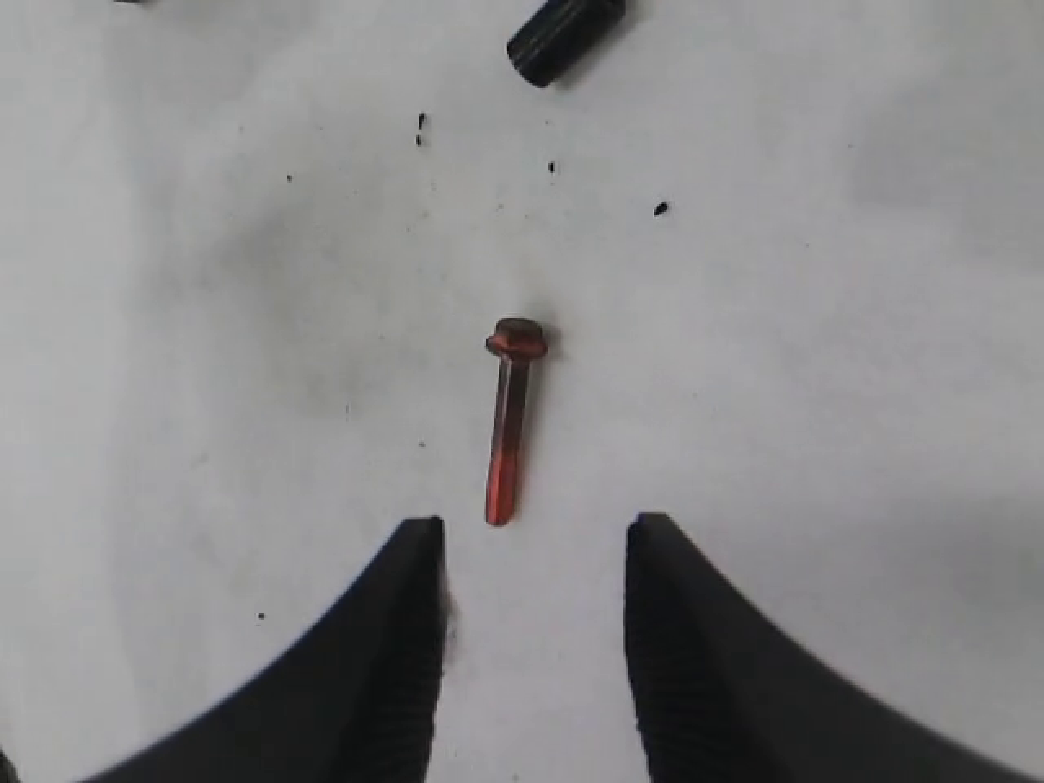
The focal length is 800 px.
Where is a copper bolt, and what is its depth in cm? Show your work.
Location: (509, 424)
Edges: (517, 318), (517, 508)
Size in pixels = 508 − 318 = 190 px
Real size ≈ 6.9 cm
Distance from the camera = focal length × real size / size in pixels = 800 × 6.9 / 190 = 29.1 cm
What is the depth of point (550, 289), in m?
0.270
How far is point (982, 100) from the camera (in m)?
0.191
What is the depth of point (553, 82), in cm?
26.3
